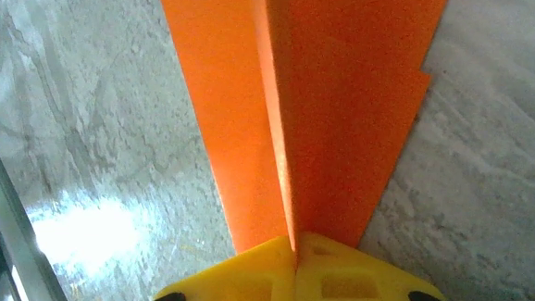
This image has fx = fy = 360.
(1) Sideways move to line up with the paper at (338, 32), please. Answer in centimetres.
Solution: Right 1.0 centimetres.
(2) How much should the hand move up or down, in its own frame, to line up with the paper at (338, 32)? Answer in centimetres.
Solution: Up 5.3 centimetres.
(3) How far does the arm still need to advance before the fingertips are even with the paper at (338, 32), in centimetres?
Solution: ~1.9 centimetres.
